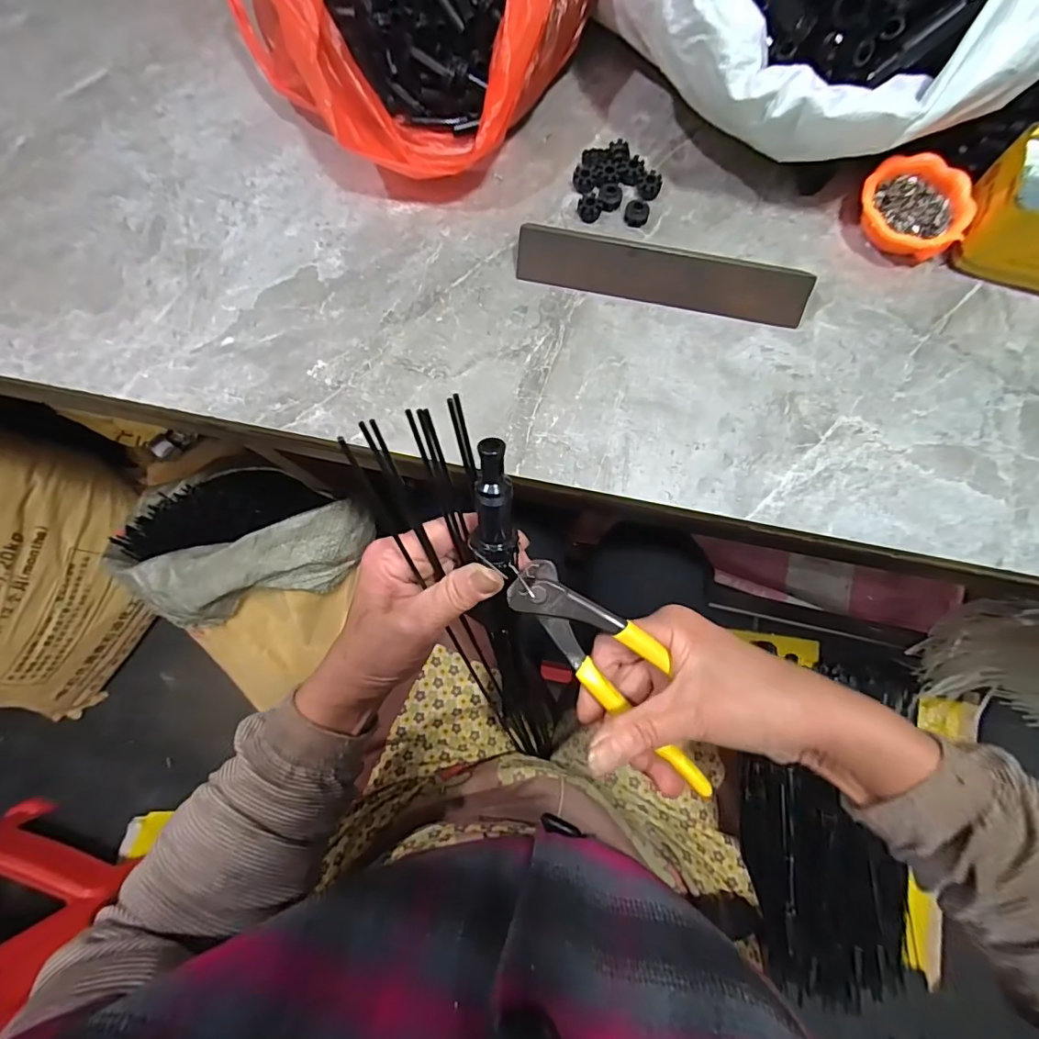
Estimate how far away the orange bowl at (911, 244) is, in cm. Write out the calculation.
Edge pixels: (860, 207), (977, 207)
Actual span ≈ 8.8 cm
Apparent span = 977 − 860 = 117 px
Focal length ≈ 520 px
Distance from the camera = focal length × actual span ÷ apparent span = 520 × 8.8 ÷ 117 = 39.1 cm
